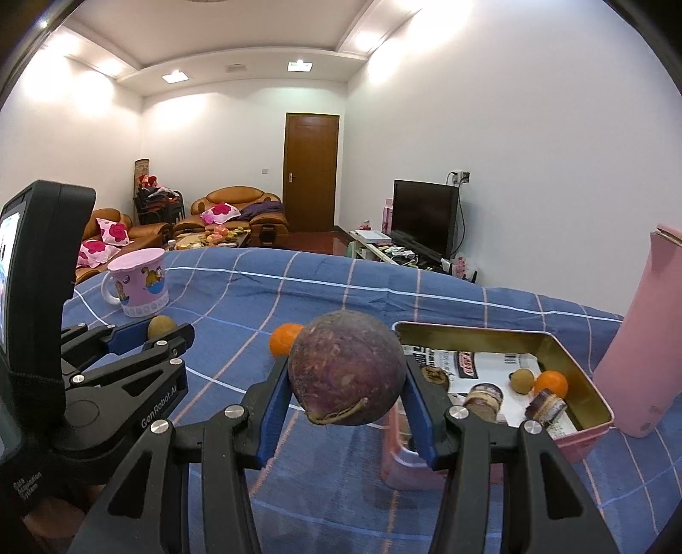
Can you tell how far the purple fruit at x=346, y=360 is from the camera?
8.8 cm
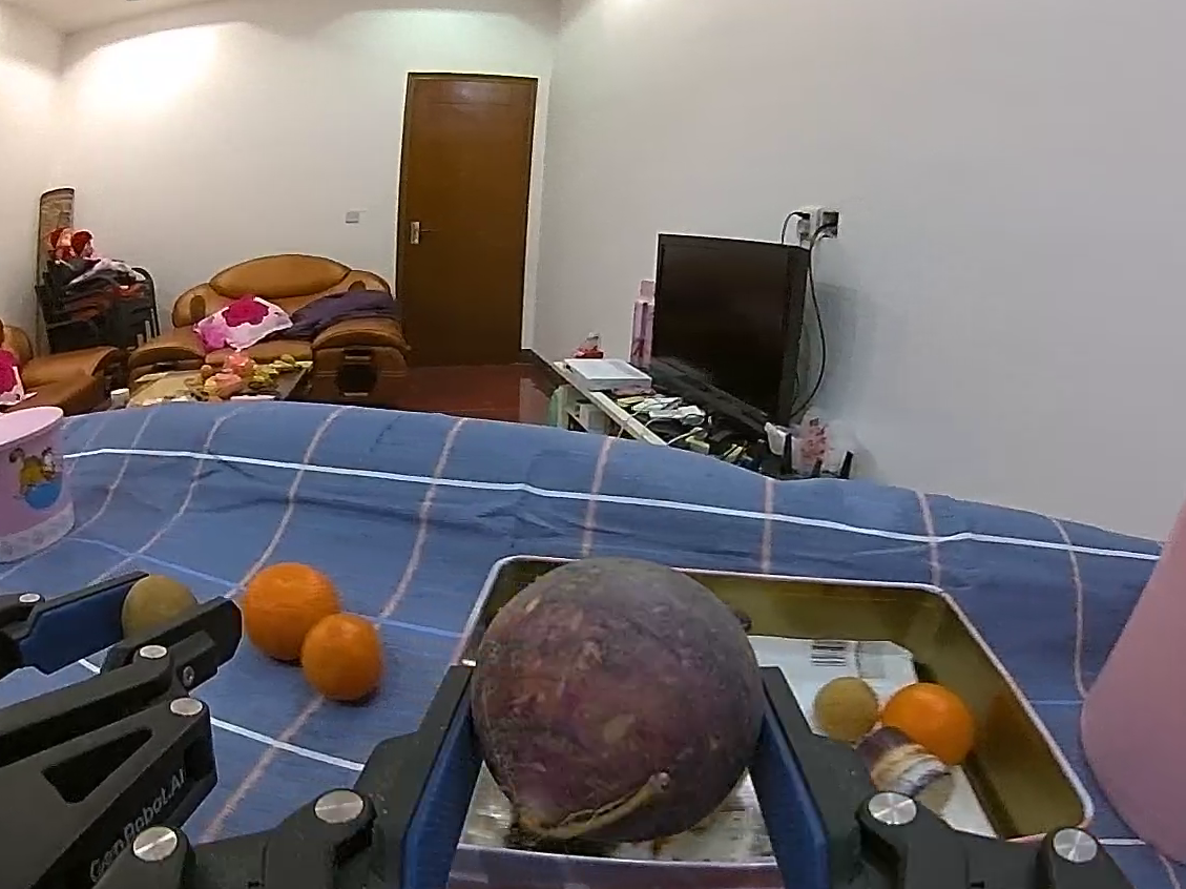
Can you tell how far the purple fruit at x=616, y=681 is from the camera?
8.7 cm
